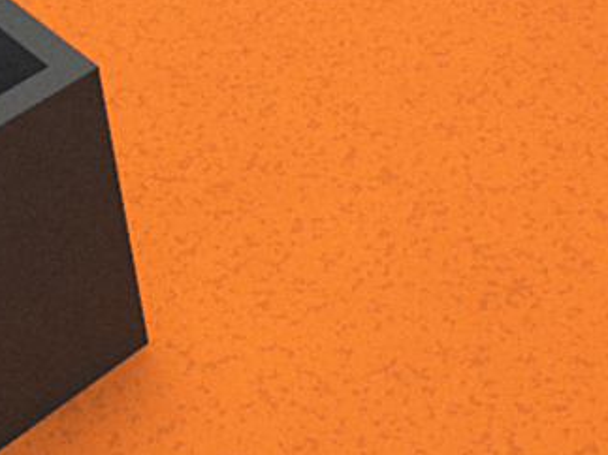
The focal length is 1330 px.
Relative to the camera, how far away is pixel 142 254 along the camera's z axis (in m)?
0.46

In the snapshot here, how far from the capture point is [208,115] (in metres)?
0.50

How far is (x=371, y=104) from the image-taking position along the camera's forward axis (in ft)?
1.66

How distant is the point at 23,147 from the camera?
0.34 meters
